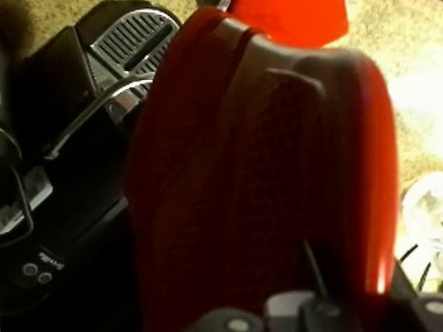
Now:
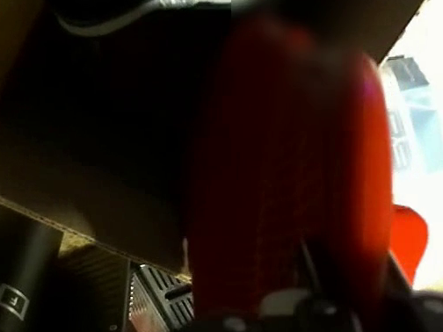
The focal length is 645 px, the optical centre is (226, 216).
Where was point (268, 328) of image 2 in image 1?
on the gripper
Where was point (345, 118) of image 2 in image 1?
moved
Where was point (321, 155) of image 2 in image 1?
moved
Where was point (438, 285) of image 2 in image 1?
out of view
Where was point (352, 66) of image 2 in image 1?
moved
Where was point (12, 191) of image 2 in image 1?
out of view
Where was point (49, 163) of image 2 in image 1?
out of view
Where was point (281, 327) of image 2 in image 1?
on the gripper
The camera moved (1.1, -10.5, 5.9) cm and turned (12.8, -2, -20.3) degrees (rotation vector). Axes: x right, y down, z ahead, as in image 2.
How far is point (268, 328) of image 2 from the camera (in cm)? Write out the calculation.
Same point in image 1: it moves with the camera, so can't triangulate
Depth by eye ≈ 12.7 cm
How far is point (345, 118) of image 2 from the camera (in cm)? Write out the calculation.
Same point in image 1: it moved, so can't triangulate
Depth by eye ≈ 15.2 cm
